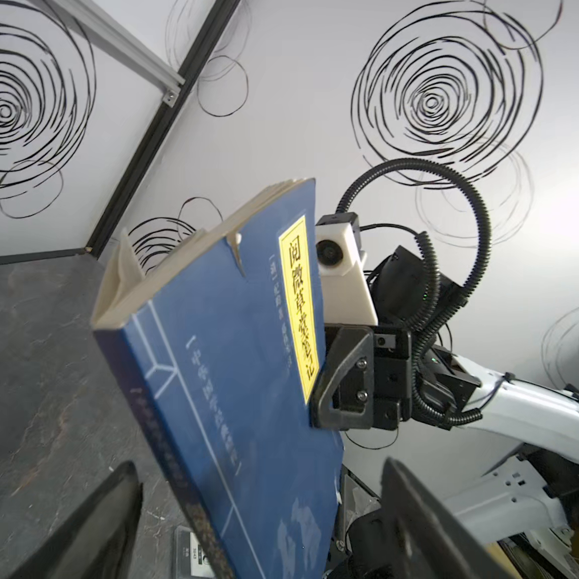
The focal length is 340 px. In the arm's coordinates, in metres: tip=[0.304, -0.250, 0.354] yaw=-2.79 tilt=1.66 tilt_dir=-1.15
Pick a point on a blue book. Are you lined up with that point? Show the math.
Blue book: at (210, 336)
Where the gripper would land if it went straight down: (218, 525)
Error right in the picture ≈ -0.030 m
Error up in the picture ≈ 0.016 m
Picture right, in the arm's axes = (cos(yaw), sin(yaw)) = (cos(-2.79), sin(-2.79)) = (-0.939, -0.344)
Picture up, in the arm's axes = (-sin(yaw), cos(yaw)) = (0.344, -0.939)
Move = error right * picture right + error up * picture up = -0.030 * (-0.939, -0.344) + 0.016 * (0.344, -0.939) = (0.034, -0.005) m
Target = tip + move = (0.304, -0.250) + (0.034, -0.005) = (0.338, -0.255) m
Distance to move = sqrt(0.034^2 + (-0.005)^2) = 0.034 m
Lined up (within 0.02 m)? 0.034 >= 0.02, so no
